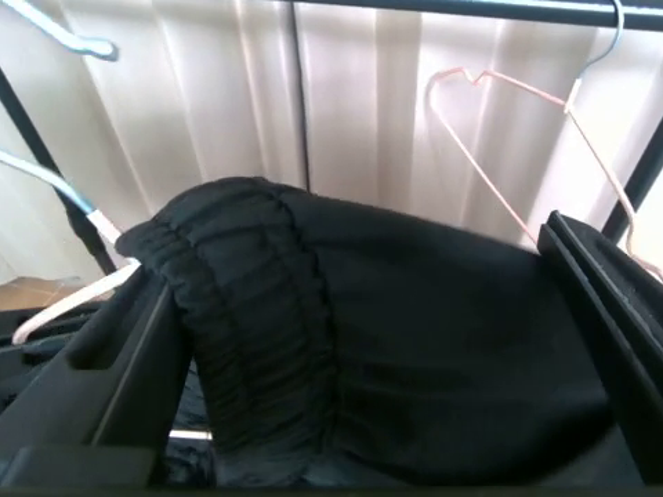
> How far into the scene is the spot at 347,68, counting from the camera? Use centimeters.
66.1
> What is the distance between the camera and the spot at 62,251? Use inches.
56.4
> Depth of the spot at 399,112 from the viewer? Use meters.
0.681
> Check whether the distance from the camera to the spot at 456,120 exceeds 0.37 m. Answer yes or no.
Yes
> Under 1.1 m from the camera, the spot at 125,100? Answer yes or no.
Yes
